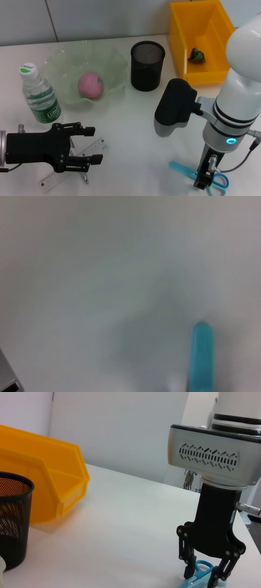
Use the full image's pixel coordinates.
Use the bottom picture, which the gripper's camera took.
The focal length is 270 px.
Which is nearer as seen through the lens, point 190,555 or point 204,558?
point 190,555

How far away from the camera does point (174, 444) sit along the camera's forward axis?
0.312m

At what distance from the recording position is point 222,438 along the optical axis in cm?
28.1

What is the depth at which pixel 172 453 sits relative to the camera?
317 millimetres

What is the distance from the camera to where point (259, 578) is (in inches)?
17.89

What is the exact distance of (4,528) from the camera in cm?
32.1

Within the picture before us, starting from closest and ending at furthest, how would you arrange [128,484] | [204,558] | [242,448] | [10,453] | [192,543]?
[242,448], [192,543], [10,453], [204,558], [128,484]

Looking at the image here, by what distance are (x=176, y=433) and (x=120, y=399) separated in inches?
21.63

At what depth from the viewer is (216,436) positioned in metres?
0.284

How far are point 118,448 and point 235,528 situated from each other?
0.423m

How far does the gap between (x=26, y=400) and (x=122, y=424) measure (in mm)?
281

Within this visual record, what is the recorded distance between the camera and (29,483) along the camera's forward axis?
350 millimetres

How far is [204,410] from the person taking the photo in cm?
259.7

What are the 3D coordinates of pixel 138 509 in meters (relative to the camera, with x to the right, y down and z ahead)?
(0.017, 0.045, 0.608)

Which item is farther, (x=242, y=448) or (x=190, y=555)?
(x=190, y=555)

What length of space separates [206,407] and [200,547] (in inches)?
97.28

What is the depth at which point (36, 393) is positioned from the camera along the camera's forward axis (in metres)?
0.725

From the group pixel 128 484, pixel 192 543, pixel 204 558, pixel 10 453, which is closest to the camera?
pixel 192 543

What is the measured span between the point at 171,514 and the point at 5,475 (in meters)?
0.379

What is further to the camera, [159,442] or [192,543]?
[159,442]

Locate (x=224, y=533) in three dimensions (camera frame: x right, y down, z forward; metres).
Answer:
(0.113, 0.052, 0.328)

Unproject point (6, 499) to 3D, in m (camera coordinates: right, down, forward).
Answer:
(-0.138, 0.010, 0.302)

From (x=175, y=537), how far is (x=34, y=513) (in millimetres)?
264
